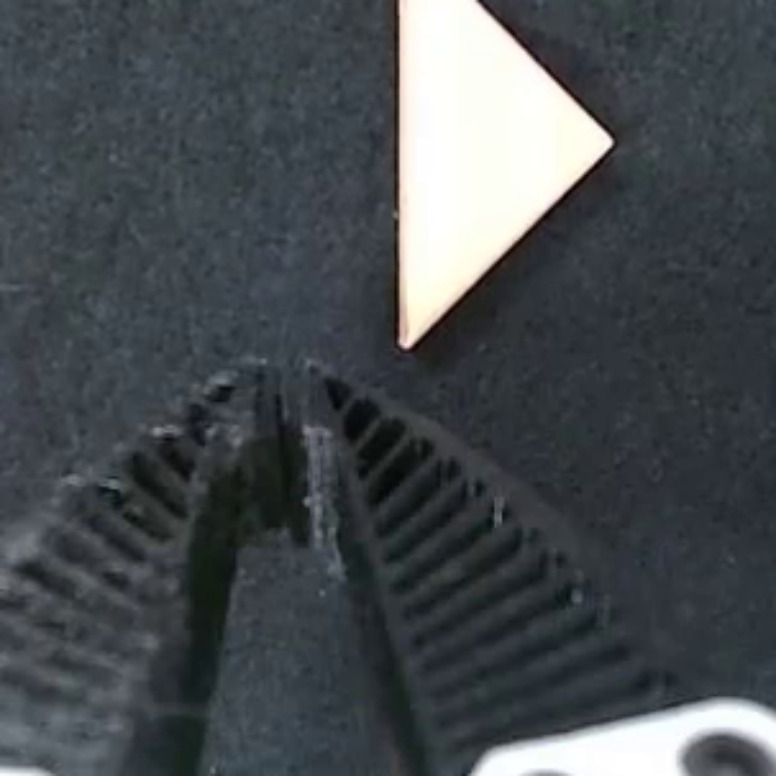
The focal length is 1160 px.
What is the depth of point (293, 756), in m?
0.15
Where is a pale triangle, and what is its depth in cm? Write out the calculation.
Position in the image: (480, 131)
Opposite edges: (398, 142), (613, 142)
Span in the image = 613 − 398 = 215 px
Physical span ≈ 2.6 cm
Depth = focal length × physical span / span in the image = 1160 × 2.6 / 215 = 14.0 cm
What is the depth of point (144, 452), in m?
0.11
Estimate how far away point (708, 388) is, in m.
0.15
